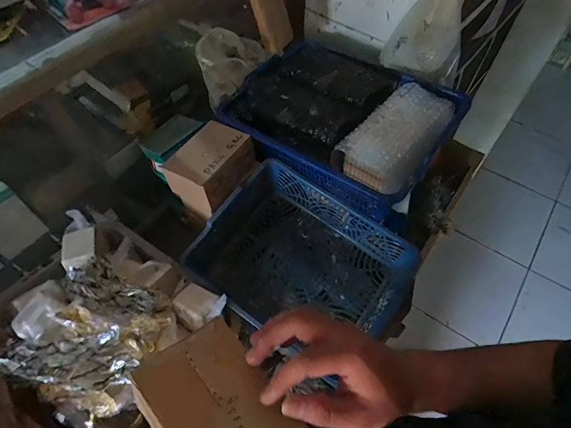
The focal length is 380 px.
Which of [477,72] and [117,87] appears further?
[477,72]

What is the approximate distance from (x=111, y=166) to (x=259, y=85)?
28.7cm

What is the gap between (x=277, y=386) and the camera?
0.273 metres

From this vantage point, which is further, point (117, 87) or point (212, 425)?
point (117, 87)

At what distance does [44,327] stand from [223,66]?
1.522 feet

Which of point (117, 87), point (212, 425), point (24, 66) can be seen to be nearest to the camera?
point (212, 425)

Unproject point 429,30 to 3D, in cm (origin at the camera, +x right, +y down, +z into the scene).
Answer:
(24.7, -31.3, 63.7)

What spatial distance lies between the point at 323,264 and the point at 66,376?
382 mm

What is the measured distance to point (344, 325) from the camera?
0.294 meters

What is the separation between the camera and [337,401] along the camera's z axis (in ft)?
0.886

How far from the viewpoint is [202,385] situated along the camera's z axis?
287 mm

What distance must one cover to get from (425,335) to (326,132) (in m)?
1.088

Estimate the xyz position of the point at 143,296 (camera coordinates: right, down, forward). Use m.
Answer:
(-0.189, 0.109, 0.506)

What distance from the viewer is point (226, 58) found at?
2.052 ft

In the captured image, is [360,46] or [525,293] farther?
[525,293]

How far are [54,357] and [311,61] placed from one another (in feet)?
1.932

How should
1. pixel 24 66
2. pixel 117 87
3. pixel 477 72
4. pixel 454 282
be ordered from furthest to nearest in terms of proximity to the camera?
pixel 454 282 > pixel 477 72 > pixel 117 87 > pixel 24 66

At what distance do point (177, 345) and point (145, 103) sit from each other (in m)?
0.477

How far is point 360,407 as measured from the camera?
0.269 meters

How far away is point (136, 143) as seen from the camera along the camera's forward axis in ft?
2.097

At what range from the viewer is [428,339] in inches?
54.03

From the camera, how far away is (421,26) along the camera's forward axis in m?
0.654

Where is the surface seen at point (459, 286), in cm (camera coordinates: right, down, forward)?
(61.0, 25.5, 130.2)
